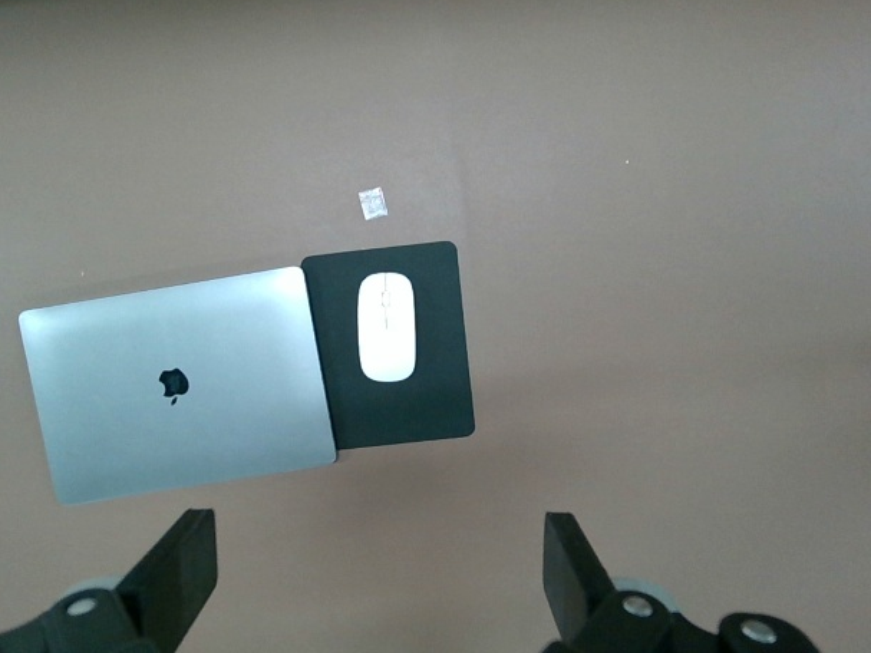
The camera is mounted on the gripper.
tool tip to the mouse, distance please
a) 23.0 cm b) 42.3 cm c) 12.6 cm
b
